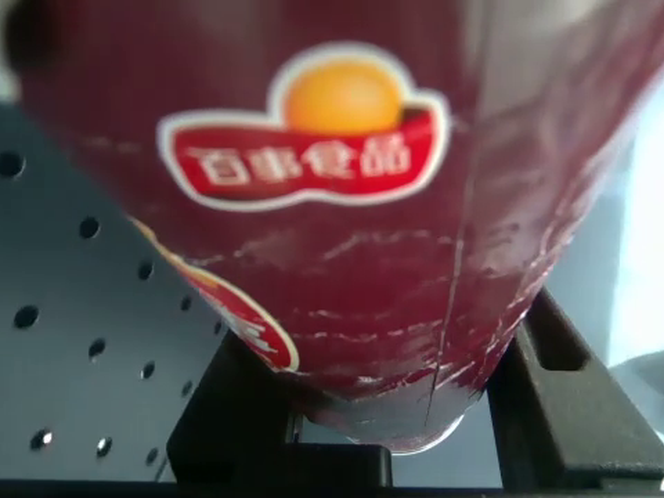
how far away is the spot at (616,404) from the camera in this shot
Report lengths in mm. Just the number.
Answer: 70
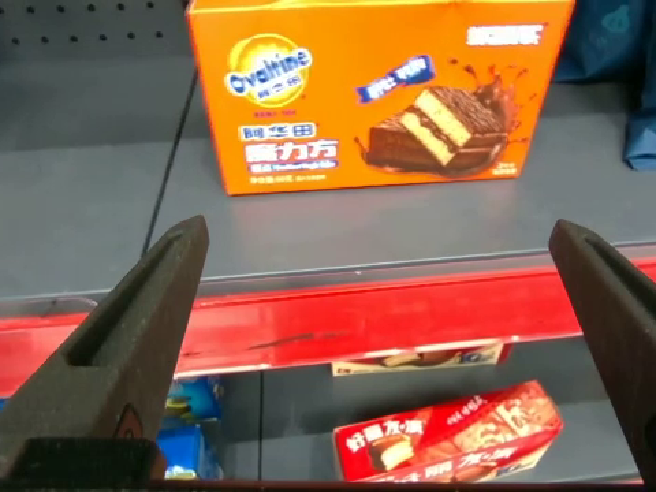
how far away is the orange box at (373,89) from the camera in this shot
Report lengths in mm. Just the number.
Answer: 231
